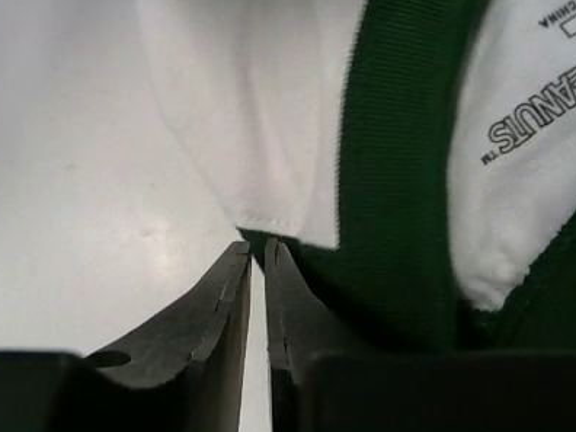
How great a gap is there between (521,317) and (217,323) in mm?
54

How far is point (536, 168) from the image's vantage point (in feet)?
0.320

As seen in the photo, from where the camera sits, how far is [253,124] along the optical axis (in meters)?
0.158

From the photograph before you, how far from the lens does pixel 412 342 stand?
111mm

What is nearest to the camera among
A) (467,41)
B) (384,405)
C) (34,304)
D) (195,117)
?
(384,405)

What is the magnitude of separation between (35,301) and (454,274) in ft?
0.819

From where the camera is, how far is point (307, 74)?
5.74 inches

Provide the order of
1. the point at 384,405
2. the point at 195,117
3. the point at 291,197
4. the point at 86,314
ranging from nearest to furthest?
1. the point at 384,405
2. the point at 291,197
3. the point at 195,117
4. the point at 86,314

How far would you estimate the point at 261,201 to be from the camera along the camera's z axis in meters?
0.154

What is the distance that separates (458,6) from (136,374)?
0.279 feet

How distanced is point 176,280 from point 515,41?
0.484ft

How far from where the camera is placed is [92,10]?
290 millimetres

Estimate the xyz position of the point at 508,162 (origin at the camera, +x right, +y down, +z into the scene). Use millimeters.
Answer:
(39, -10, 100)

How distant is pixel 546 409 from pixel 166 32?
178 millimetres

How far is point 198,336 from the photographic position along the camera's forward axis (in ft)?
0.313

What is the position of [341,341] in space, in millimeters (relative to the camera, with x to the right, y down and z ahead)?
(8, 18, 85)

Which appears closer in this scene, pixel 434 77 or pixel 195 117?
pixel 434 77

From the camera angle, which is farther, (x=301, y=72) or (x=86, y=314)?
(x=86, y=314)

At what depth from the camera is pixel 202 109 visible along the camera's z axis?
0.563 ft

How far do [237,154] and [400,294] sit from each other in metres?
0.069

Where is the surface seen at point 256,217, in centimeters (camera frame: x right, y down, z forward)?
(-0.9, 0.0, 15.5)

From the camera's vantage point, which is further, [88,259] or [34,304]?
[34,304]

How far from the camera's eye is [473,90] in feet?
0.344
